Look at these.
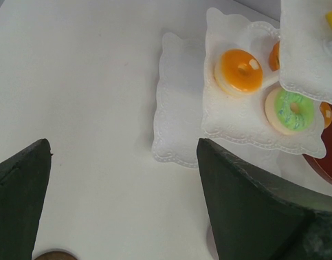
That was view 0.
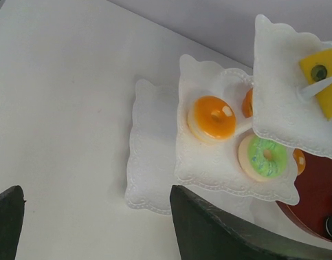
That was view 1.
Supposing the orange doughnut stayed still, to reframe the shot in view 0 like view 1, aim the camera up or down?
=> Up
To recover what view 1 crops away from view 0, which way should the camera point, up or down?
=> Down
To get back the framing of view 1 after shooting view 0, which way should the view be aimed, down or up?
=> Up
